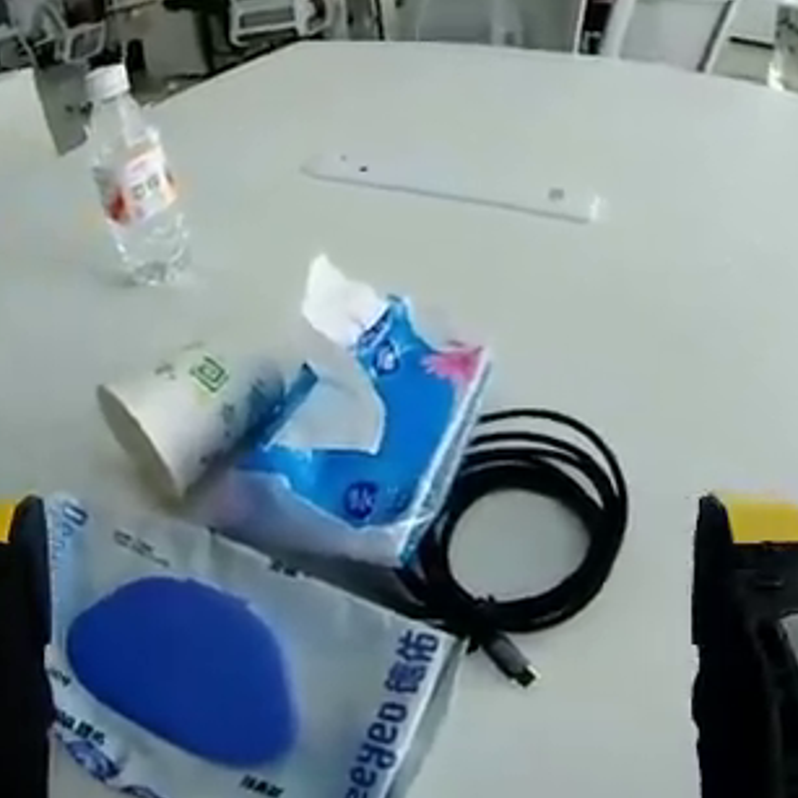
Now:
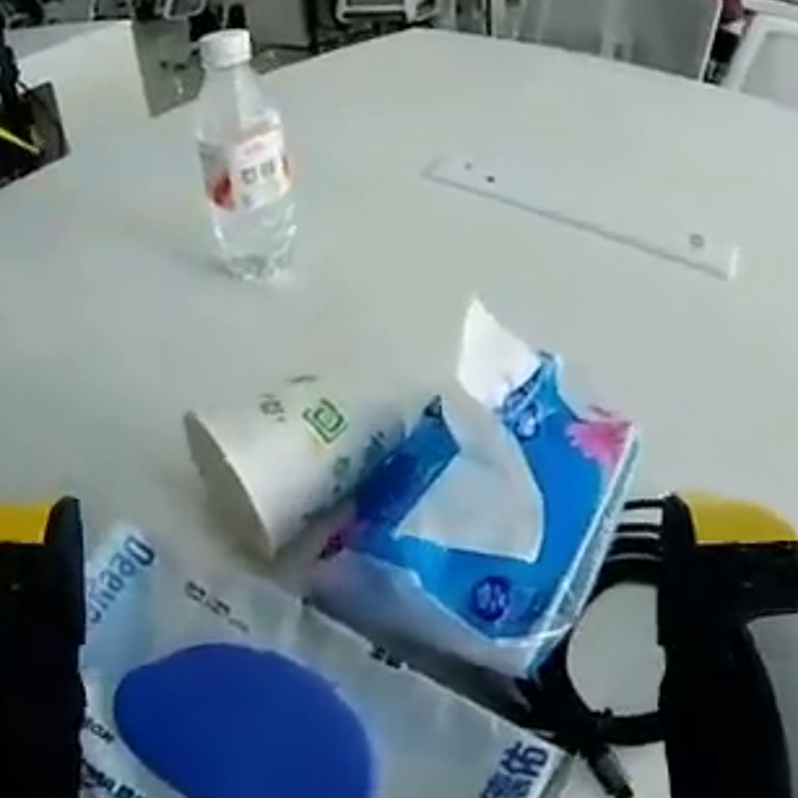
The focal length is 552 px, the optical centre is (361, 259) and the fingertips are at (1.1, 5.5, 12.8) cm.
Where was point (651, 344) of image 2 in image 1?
[512, 288]
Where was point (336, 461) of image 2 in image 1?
[223, 408]
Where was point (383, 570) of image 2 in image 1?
[261, 482]
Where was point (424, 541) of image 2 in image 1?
[290, 449]
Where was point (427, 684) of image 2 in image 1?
[323, 588]
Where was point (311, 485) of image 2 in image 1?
[204, 431]
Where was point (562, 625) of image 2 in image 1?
[426, 514]
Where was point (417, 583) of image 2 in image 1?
[287, 486]
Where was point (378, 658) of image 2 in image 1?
[277, 570]
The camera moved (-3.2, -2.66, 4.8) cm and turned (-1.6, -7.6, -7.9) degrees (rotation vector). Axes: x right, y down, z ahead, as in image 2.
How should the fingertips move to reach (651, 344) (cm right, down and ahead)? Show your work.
Same point in image 1: (512, 288)
Lens distortion: too large to triangulate
Depth by eye ≈ 32.2 cm
Right of the camera ≈ 18.9 cm
Down from the camera ≈ 5.6 cm
Offset = (right, down, depth) - fingertips = (18.9, 5.6, 32.2) - (1.1, 5.5, 12.8) = (17.8, 0.1, 19.4) cm
Would the fingertips close on that exact spot? no
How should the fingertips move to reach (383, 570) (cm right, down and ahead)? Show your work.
Same point in image 1: (261, 482)
Lens distortion: too large to triangulate
Depth by eye ≈ 17.0 cm
Right of the camera ≈ 0.7 cm
Down from the camera ≈ 10.8 cm
Offset = (right, down, depth) - fingertips = (0.7, 10.8, 17.0) - (1.1, 5.5, 12.8) = (-0.4, 5.3, 4.2) cm
Would the fingertips close on that exact spot? no
